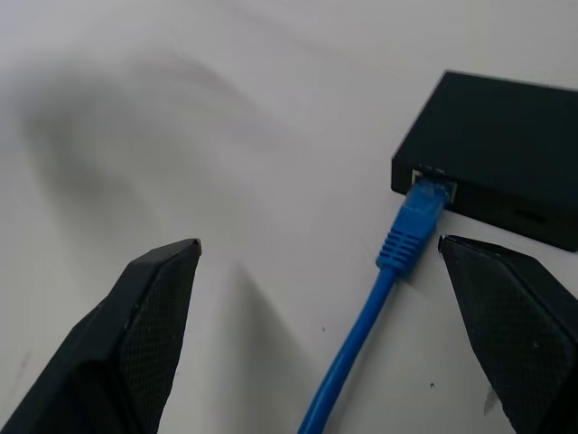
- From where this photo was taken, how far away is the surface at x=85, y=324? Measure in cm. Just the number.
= 6.2
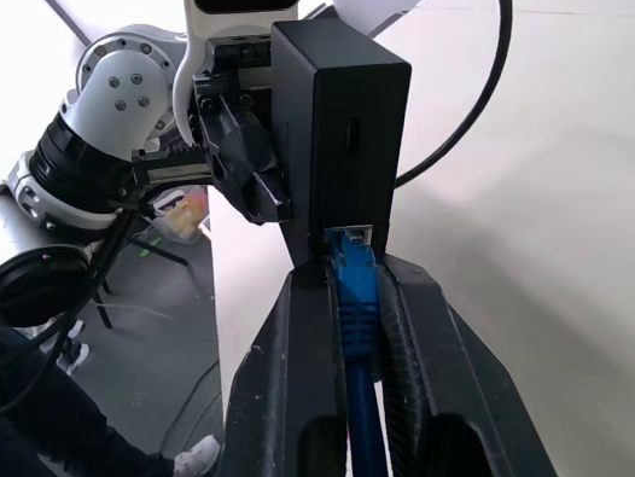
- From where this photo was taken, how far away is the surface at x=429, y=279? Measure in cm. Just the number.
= 8.1
